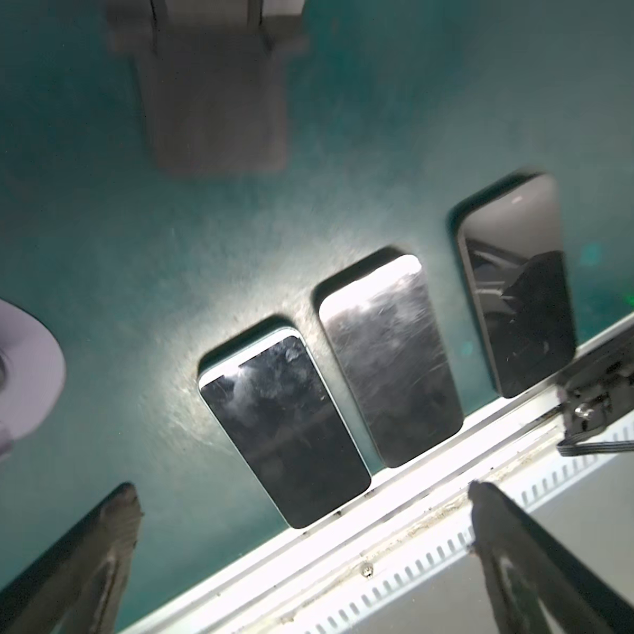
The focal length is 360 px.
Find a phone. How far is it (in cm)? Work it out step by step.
Pixel: (265, 394)
Opposite edges: (242, 455), (333, 403)
Apparent size = √((333 − 242)² + (455 − 403)²) = 105 px
Actual size ≈ 7.0 cm
Depth = focal length × actual size / apparent size = 360 × 7.0 / 105 = 24.0 cm
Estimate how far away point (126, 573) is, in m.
0.09
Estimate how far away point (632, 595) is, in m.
0.40
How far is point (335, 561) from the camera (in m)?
0.29
